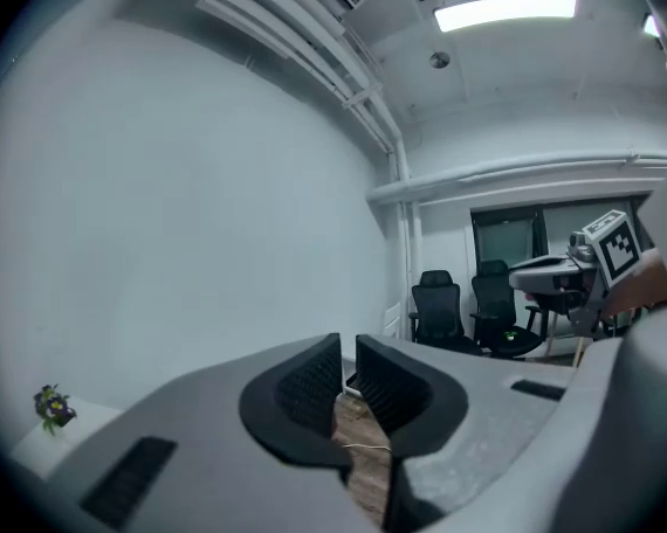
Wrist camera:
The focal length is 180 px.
Camera-to-spot at x=486, y=147 range (metres)?
1.40 metres.
Check whether the distance from the camera to the spot at x=201, y=219 is below 0.5 metres. Write 1 for yes and 0 for no.
0
How far off is the spot at x=260, y=222 from the spot at x=431, y=268 (metres)?
Around 1.99 metres, point to point.
The spot at x=468, y=350 and the spot at x=433, y=182: which one is nearer to the camera?
It's the spot at x=468, y=350.
Is the gap between the camera and the spot at x=452, y=161 smaller than 4 metres? Write 1 for yes and 0 for no.
1
